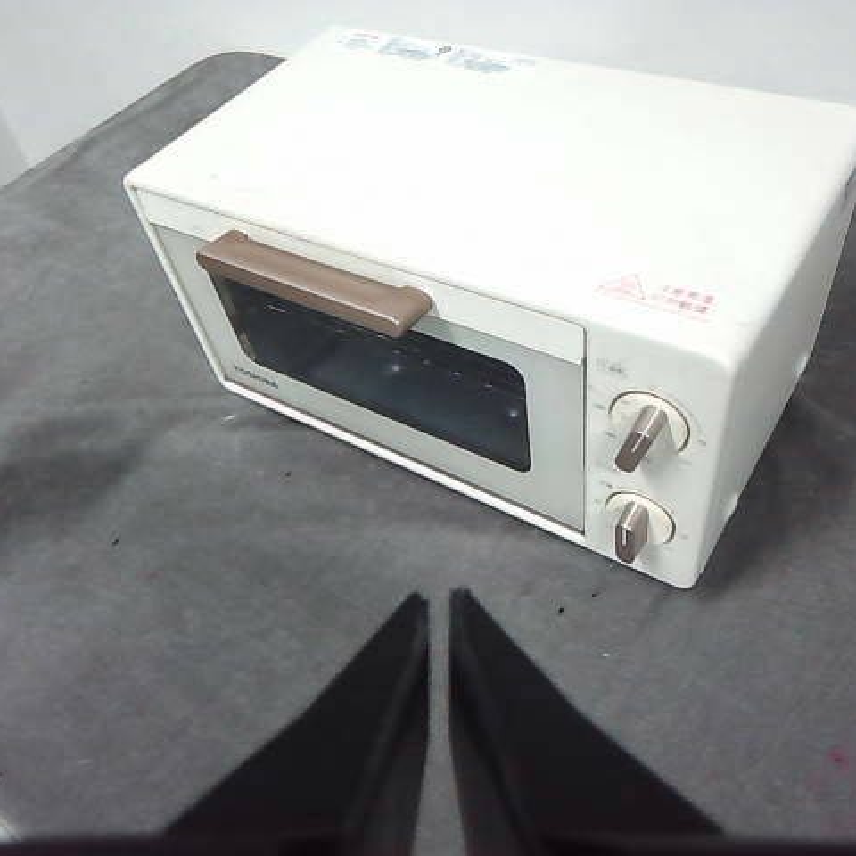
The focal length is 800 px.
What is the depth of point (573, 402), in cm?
38.5
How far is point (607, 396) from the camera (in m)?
0.366
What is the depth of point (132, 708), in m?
0.468
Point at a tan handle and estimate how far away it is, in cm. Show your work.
Position in the image: (371, 304)
Edge pixels: (305, 306), (318, 265)
Apparent span = √((318 - 305)² + (306 - 265)²) = 43 px
Physical span ≈ 2.2 cm
Depth = focal length × physical span / apparent span = 800 × 2.2 / 43 = 40.9 cm
